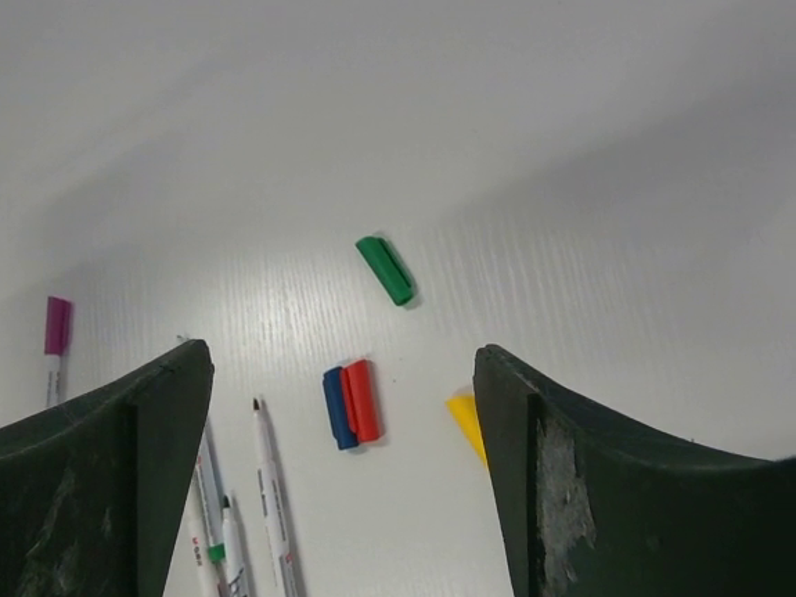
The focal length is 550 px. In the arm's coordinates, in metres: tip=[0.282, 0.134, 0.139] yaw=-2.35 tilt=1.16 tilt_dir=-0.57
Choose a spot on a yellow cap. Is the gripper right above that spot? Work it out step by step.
Yellow cap: pixel (461, 405)
Where the gripper would land: (469, 379)
Offset right in the picture ≈ -0.002 m
Offset up in the picture ≈ -0.012 m
Picture right, in the arm's axes = (cos(yaw), sin(yaw)) = (cos(-2.35), sin(-2.35)) = (-0.703, -0.711)
Picture up, in the arm's axes = (-sin(yaw), cos(yaw)) = (0.711, -0.703)
Move = offset right × picture right + offset up × picture up = -0.002 × (-0.703, -0.711) + (-0.012) × (0.711, -0.703) = (-0.007, 0.010) m
New position = tip + move = (0.282, 0.134) + (-0.007, 0.010) = (0.275, 0.144) m
Length of the move = √((-0.007)² + 0.010²) = 0.012 m
Lined up (within 0.02 m)? 0.012 < 0.02, so yes
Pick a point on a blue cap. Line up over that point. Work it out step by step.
Blue cap: pixel (342, 432)
Where the gripper would land: (469, 379)
Offset right in the picture ≈ -0.062 m
Offset up in the picture ≈ -0.025 m
Picture right, in the arm's axes = (cos(yaw), sin(yaw)) = (cos(-2.35), sin(-2.35)) = (-0.703, -0.711)
Picture up, in the arm's axes = (-sin(yaw), cos(yaw)) = (0.711, -0.703)
Move = offset right × picture right + offset up × picture up = -0.062 × (-0.703, -0.711) + (-0.025) × (0.711, -0.703) = (0.026, 0.062) m
New position = tip + move = (0.282, 0.134) + (0.026, 0.062) = (0.308, 0.196) m
Length of the move = √(0.026² + 0.062²) = 0.067 m
Lined up before moving (within 0.02 m)? 0.067 ≥ 0.02, so no
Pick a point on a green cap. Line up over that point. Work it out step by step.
Green cap: pixel (375, 251)
Where the gripper would land: (469, 379)
Offset right in the picture ≈ -0.044 m
Offset up in the picture ≈ 0.067 m
Picture right, in the arm's axes = (cos(yaw), sin(yaw)) = (cos(-2.35), sin(-2.35)) = (-0.703, -0.711)
Picture up, in the arm's axes = (-sin(yaw), cos(yaw)) = (0.711, -0.703)
Move = offset right × picture right + offset up × picture up = -0.044 × (-0.703, -0.711) + 0.067 × (0.711, -0.703) = (0.079, -0.016) m
New position = tip + move = (0.282, 0.134) + (0.079, -0.016) = (0.361, 0.118) m
Length of the move = √(0.079² + (-0.016)²) = 0.081 m
Lined up before moving (within 0.02 m)? 0.081 ≥ 0.02, so no
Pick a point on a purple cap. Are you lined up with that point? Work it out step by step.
Purple cap: pixel (58, 313)
Where the gripper would land: (469, 379)
Offset right in the picture ≈ -0.283 m
Offset up in the picture ≈ 0.051 m
Picture right, in the arm's axes = (cos(yaw), sin(yaw)) = (cos(-2.35), sin(-2.35)) = (-0.703, -0.711)
Picture up, in the arm's axes = (-sin(yaw), cos(yaw)) = (0.711, -0.703)
Move = offset right × picture right + offset up × picture up = -0.283 × (-0.703, -0.711) + 0.051 × (0.711, -0.703) = (0.235, 0.165) m
New position = tip + move = (0.282, 0.134) + (0.235, 0.165) = (0.517, 0.299) m
Length of the move = √(0.235² + 0.165²) = 0.287 m
Lined up (within 0.02 m)? 0.287 ≥ 0.02, so no
